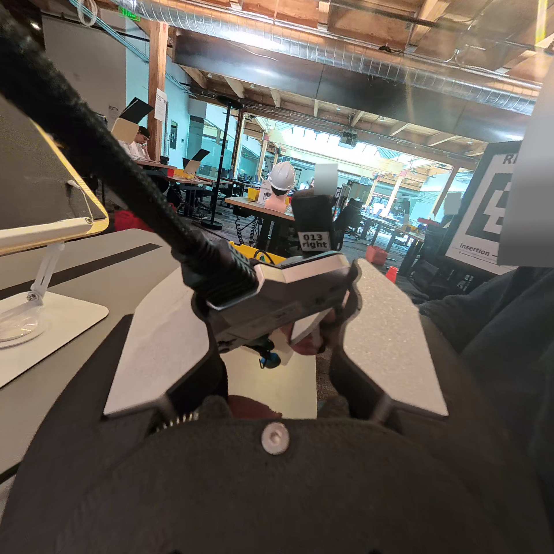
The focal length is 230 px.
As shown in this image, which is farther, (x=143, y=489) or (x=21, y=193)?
(x=21, y=193)

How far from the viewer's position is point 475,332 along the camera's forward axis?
375 mm

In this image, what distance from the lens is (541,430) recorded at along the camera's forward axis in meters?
0.205

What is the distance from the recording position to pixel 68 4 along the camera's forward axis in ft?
14.773

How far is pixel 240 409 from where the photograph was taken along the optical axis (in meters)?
0.309

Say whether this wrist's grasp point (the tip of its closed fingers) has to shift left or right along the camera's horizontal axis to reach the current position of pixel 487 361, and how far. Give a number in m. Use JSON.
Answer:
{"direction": "right", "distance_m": 0.266}

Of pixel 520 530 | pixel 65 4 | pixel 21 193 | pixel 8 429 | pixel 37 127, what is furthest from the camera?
pixel 65 4

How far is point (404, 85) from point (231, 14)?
258.6 centimetres

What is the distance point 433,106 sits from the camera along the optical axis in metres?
3.523

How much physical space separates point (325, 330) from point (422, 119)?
4806 mm

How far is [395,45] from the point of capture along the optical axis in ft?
10.611

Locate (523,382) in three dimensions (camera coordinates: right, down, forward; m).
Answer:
(0.262, 0.112, 0.247)

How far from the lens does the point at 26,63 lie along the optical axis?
1.45 inches

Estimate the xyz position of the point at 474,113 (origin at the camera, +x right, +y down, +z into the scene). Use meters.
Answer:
(2.979, -2.461, 3.500)

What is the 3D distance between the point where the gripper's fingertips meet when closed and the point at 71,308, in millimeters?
488

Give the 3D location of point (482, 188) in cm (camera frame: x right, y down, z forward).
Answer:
(51.7, -22.1, 58.3)

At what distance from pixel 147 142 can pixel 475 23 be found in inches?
194.00

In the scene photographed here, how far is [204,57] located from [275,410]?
17.144 feet

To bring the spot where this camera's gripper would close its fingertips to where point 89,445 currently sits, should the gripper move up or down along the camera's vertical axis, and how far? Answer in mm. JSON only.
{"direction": "down", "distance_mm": 48}

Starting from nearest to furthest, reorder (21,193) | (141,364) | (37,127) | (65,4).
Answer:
(141,364), (21,193), (37,127), (65,4)

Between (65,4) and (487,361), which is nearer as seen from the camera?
(487,361)

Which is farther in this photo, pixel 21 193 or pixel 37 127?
pixel 37 127

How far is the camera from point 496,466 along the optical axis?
4.8cm

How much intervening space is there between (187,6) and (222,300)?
480.3 centimetres

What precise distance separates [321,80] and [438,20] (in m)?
1.515

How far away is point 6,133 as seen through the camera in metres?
0.348

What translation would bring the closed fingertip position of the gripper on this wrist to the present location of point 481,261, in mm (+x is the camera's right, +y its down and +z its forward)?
(505, -28, 432)
